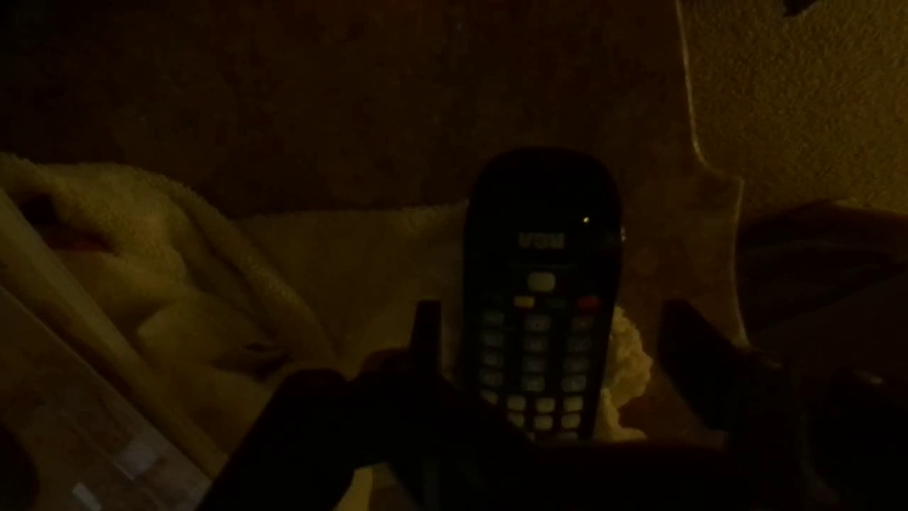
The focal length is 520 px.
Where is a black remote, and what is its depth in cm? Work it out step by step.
Position in the image: (543, 213)
Endpoints: (463, 287), (615, 300)
Span in the image = √((615 − 463)² + (300 − 287)²) = 153 px
True span ≈ 4.8 cm
Depth = focal length × true span ÷ span in the image = 520 × 4.8 ÷ 153 = 16.3 cm
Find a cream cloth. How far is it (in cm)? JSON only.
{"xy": [206, 283], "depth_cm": 19.5}
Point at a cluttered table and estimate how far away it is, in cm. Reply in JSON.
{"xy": [340, 100], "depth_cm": 18.5}
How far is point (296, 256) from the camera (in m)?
0.195
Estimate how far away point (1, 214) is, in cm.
12.3
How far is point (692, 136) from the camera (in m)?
0.181
